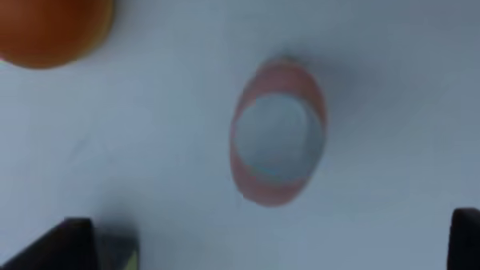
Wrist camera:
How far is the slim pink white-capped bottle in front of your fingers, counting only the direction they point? 0.059 meters
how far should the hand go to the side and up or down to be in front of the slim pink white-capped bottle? 0.004 meters right and 0.007 meters up
